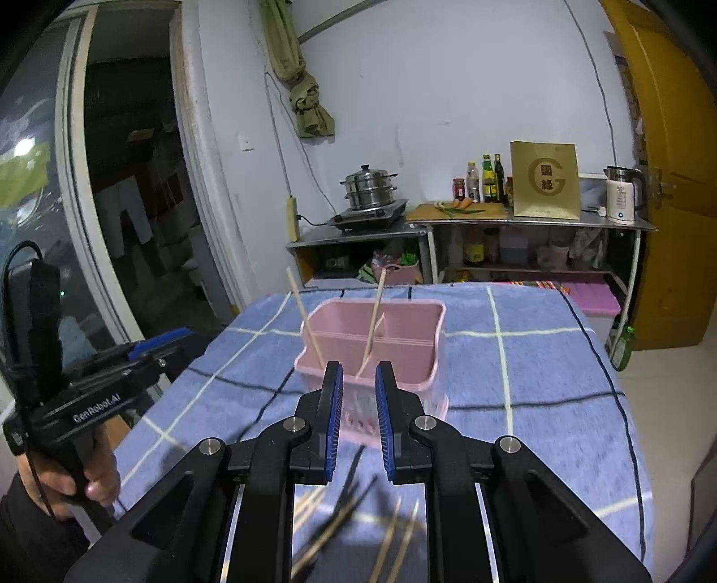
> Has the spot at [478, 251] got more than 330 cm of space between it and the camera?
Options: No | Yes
No
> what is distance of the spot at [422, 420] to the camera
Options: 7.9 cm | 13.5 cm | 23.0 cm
7.9 cm
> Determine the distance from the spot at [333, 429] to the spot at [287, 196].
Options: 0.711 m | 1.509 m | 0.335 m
1.509 m
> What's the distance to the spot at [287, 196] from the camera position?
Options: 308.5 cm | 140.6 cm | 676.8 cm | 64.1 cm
140.6 cm
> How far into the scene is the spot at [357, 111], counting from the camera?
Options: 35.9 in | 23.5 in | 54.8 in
54.8 in
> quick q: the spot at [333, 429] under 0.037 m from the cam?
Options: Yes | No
No
